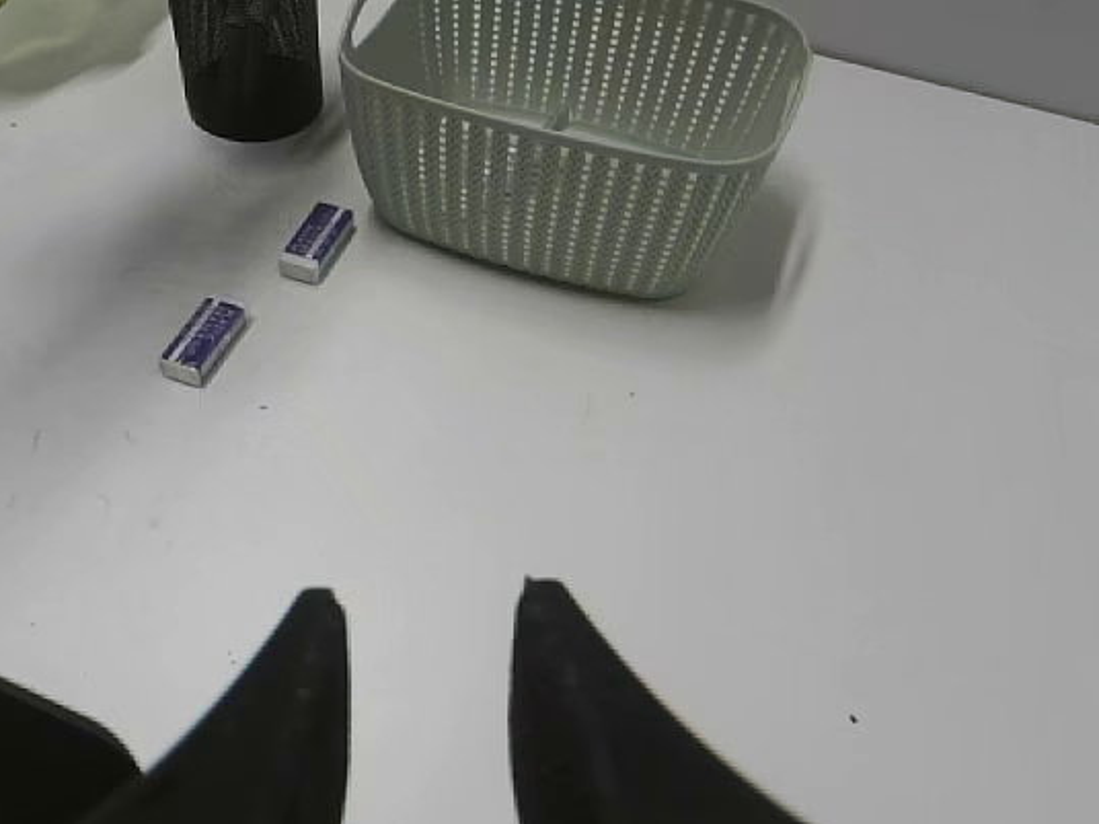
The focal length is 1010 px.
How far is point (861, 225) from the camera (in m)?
0.531
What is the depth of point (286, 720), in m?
0.087
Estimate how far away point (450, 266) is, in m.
0.503
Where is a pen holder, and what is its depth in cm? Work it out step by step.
Location: (245, 70)
Opposite edges: (181, 72), (318, 64)
Size in pixels = √((318 − 181)² + (72 − 64)²) = 137 px
Actual size ≈ 7.4 cm
Distance = focal length × actual size / size in pixels = 1010 × 7.4 / 137 = 54.6 cm
